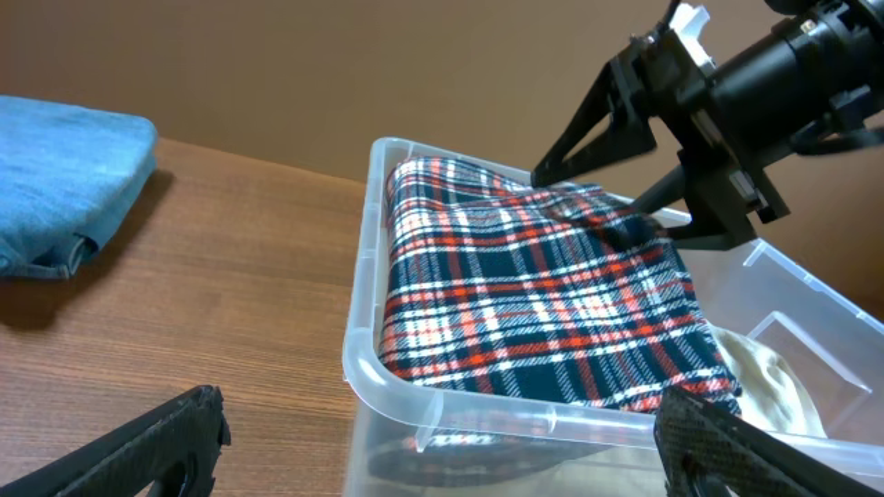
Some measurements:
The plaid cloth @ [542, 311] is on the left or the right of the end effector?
Right, I think.
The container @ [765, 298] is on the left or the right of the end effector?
Right, I think.
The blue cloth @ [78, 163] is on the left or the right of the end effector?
Left, I think.
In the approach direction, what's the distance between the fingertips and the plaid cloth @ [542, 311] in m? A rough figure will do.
Something like 0.14 metres.
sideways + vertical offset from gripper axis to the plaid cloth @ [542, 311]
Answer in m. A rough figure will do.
Shift 0.05 metres to the right and 0.07 metres down.
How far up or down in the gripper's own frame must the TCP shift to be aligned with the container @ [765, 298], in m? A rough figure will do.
The up/down offset of the container @ [765, 298] from the tool axis, in gripper coordinates, is 0.15 metres down.
